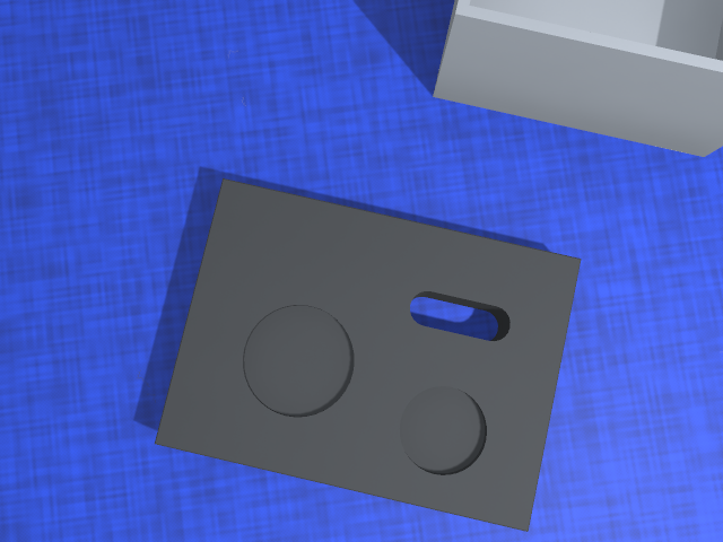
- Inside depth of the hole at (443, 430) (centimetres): 0.5
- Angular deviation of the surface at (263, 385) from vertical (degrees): 90
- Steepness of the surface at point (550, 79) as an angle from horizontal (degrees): 90
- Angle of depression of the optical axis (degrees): 83
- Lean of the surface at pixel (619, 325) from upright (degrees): 90
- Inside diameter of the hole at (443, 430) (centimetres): 3.3
